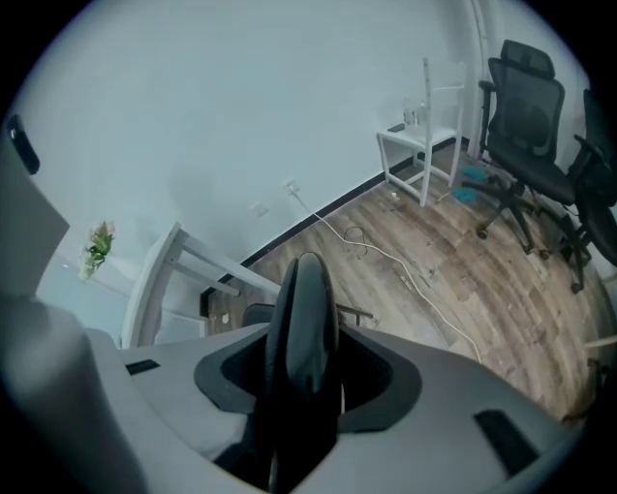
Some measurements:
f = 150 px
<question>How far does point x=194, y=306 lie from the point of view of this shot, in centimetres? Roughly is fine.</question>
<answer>The depth is 118 centimetres.</answer>
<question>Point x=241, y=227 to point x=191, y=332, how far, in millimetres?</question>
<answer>It comes to 1108 millimetres.</answer>
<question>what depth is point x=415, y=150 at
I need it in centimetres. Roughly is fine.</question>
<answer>Somewhere near 95 centimetres.</answer>
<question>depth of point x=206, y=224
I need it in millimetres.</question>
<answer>That's 876 millimetres.</answer>
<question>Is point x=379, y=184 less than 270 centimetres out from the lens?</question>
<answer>Yep</answer>
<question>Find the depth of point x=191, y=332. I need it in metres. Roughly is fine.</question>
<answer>Close to 1.01 metres.</answer>
